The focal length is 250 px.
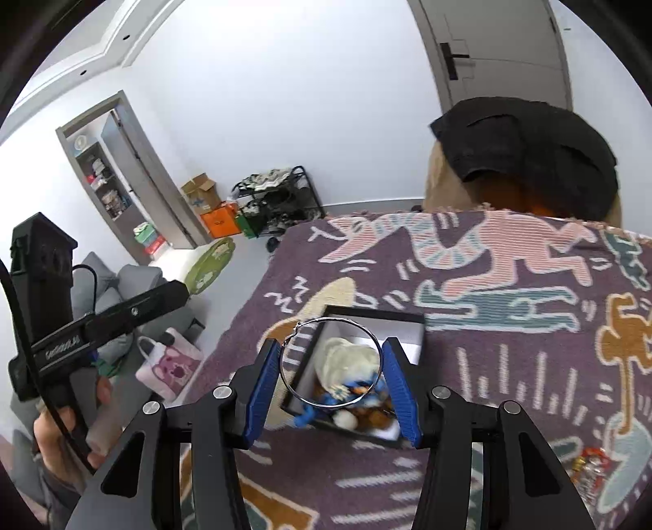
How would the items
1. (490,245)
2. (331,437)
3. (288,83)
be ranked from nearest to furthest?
(331,437)
(490,245)
(288,83)

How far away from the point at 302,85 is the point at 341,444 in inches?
68.48

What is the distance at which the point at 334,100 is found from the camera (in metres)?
1.27

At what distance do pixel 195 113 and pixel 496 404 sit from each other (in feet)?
7.91

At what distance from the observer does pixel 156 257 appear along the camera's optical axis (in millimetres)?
2949

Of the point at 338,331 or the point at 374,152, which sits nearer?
the point at 338,331

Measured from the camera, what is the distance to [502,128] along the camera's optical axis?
0.35 meters

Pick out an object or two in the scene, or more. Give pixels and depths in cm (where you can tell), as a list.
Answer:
- big silver hoop earring (280, 367)
- open box (412, 322): 22.3 cm

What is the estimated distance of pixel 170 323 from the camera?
1292mm

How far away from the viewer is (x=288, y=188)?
171.3 centimetres

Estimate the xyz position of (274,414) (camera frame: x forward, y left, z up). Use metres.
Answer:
(0.249, 0.063, -0.149)

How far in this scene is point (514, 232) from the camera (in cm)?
28.9

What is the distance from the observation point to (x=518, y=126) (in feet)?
1.11

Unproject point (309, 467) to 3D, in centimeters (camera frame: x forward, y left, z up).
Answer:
(19.6, 2.0, -18.1)

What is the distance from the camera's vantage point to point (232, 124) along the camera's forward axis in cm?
157.6

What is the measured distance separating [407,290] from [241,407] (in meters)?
0.27

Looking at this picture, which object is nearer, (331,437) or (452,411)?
(452,411)

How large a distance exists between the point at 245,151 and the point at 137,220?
229.9 cm
